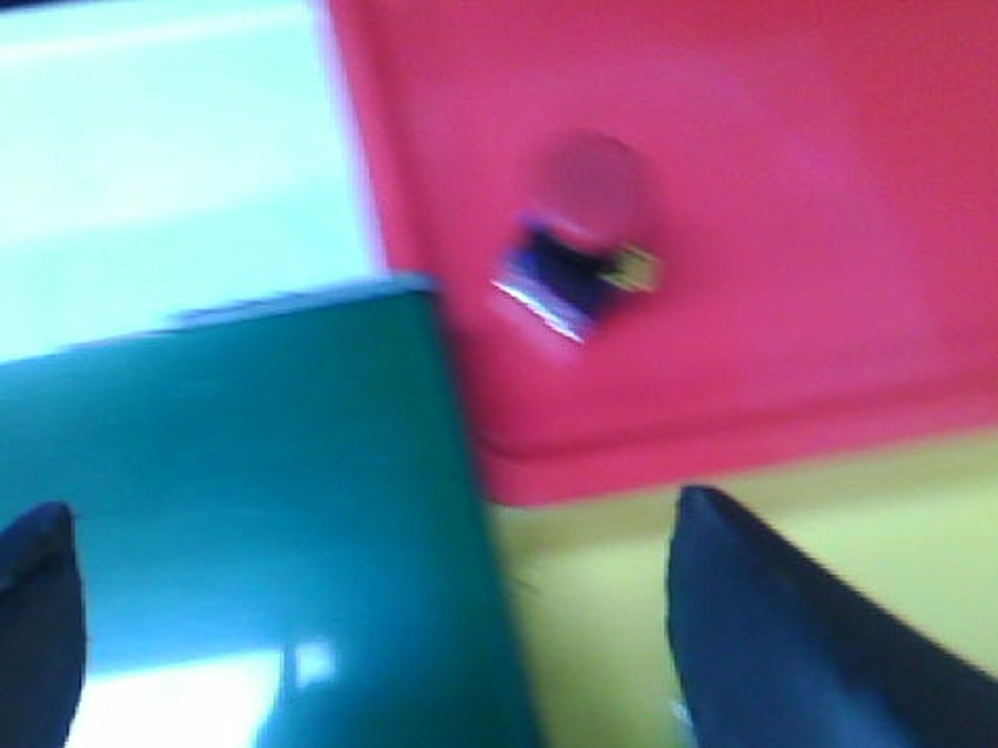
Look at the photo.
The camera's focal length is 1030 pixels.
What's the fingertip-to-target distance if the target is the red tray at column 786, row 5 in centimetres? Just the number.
37.2

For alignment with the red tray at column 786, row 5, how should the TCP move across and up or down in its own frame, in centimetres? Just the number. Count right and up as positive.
16.2, 3.3

